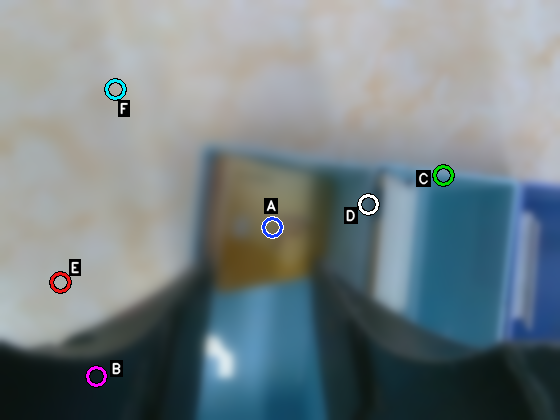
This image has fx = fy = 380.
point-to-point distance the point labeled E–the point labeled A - 13 cm
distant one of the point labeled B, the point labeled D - the point labeled D
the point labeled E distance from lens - 21 cm
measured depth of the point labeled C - 17 cm
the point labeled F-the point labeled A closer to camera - the point labeled A
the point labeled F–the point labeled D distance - 15 cm
